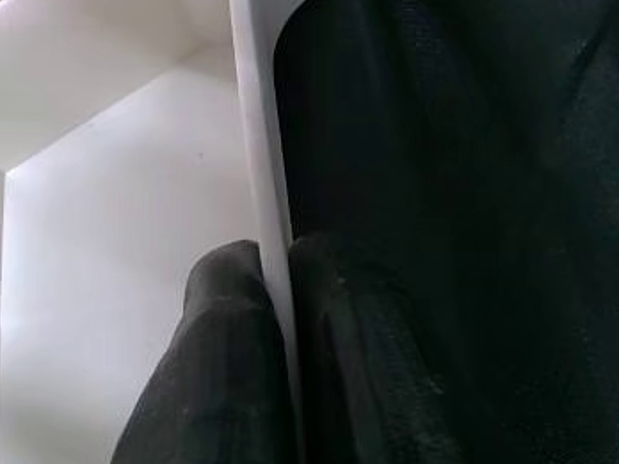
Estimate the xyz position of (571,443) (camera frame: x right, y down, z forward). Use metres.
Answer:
(0.035, 0.029, 0.103)

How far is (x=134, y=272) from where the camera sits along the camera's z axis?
134 millimetres

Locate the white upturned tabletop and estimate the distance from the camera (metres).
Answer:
[95, 189], 0.143 metres

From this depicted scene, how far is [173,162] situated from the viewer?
0.466 ft

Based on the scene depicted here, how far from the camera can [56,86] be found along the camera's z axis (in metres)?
0.139

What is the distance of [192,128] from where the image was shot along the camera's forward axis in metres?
0.144

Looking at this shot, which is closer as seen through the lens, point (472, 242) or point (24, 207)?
point (472, 242)

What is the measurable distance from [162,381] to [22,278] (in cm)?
8.3

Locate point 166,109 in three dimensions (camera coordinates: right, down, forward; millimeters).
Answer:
(-30, -25, 148)

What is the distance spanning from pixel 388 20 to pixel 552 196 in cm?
4.2

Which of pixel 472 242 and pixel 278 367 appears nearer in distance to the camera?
pixel 278 367

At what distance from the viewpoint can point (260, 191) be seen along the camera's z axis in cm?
9.6

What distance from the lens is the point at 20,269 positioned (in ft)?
0.452

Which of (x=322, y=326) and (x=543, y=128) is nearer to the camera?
(x=322, y=326)

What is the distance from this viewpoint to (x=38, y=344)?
13.1cm

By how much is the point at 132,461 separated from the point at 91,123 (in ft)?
0.338

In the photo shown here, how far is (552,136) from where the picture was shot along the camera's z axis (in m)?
0.120
